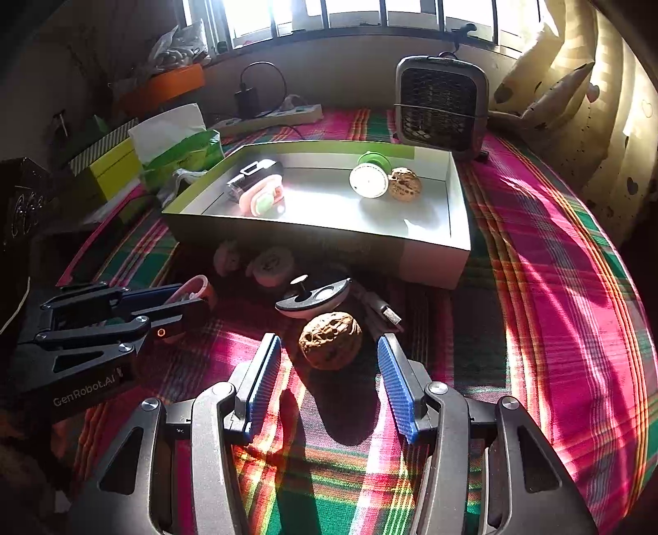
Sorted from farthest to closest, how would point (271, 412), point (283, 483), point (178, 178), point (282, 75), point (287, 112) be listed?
point (282, 75) > point (287, 112) > point (178, 178) > point (271, 412) > point (283, 483)

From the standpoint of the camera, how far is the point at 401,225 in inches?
7.54

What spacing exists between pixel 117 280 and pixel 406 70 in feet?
1.312

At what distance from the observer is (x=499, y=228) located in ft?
0.596

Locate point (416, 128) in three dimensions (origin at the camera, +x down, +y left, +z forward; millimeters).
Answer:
(-184, -111, 262)

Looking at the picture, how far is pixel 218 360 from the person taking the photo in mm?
135

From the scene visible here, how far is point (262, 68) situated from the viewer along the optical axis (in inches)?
18.95

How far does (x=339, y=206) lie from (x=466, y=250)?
125 millimetres

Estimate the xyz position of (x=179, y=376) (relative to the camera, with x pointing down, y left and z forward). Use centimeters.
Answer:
(6.2, 9.0, 12.9)

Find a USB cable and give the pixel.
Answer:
(381, 308)

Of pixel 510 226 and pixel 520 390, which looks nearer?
pixel 520 390

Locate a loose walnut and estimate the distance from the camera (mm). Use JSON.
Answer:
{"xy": [330, 340], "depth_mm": 111}

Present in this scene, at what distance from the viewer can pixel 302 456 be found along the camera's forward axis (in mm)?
97

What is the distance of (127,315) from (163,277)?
6.9 centimetres

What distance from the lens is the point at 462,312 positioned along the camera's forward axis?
0.450 ft

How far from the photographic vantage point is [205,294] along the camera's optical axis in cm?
14.9

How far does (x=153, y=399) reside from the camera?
0.208ft

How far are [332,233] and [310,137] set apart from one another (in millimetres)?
293

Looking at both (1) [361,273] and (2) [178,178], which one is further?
(2) [178,178]
